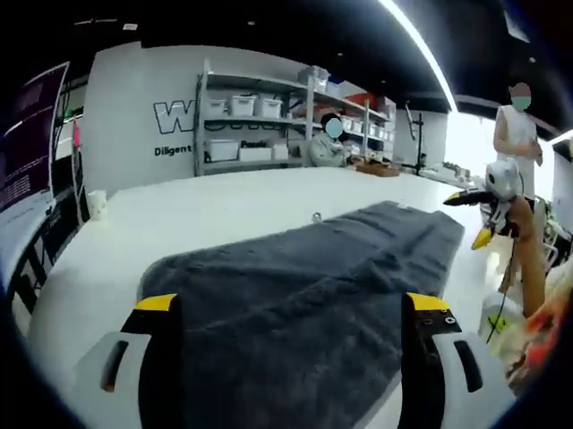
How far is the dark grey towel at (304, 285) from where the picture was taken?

22.0cm

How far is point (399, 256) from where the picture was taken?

27.9cm

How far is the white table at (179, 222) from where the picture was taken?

38.6cm

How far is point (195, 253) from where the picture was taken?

27.0cm

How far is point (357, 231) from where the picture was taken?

37.2cm

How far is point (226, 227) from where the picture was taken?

37.8cm

